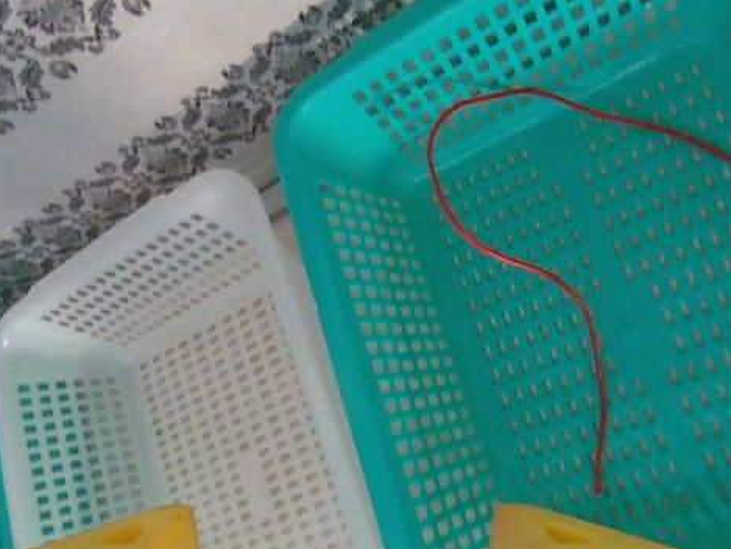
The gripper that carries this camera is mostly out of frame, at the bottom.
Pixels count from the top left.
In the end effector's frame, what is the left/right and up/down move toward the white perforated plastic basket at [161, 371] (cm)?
14.5 cm to the left and 19.4 cm down.
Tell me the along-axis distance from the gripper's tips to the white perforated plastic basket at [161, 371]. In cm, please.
35.7 cm.
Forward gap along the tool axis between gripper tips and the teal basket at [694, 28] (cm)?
28.7 cm.
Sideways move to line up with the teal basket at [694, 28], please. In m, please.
0.190 m to the right.
